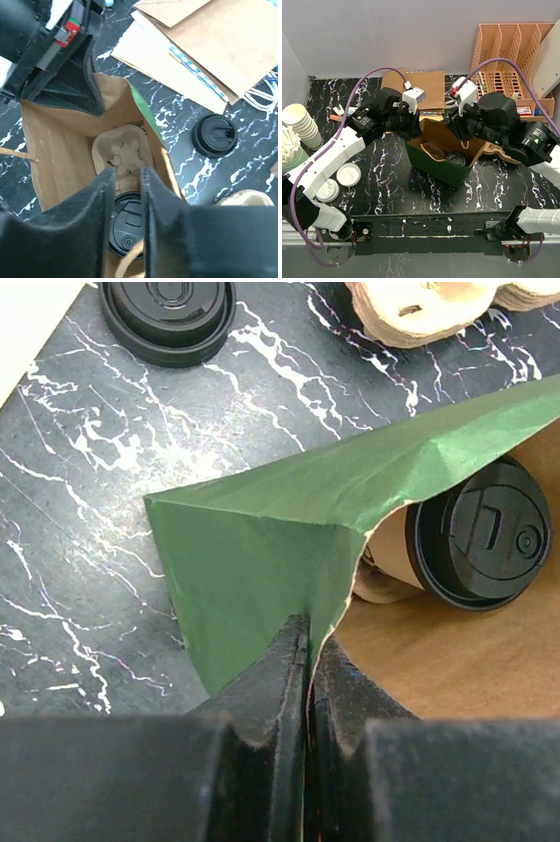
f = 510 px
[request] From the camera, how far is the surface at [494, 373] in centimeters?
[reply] 42.3 centimetres
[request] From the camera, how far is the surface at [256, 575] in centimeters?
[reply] 15.9 centimetres
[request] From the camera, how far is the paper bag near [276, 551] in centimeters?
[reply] 14.2 centimetres
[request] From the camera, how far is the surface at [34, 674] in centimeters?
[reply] 33.5 centimetres
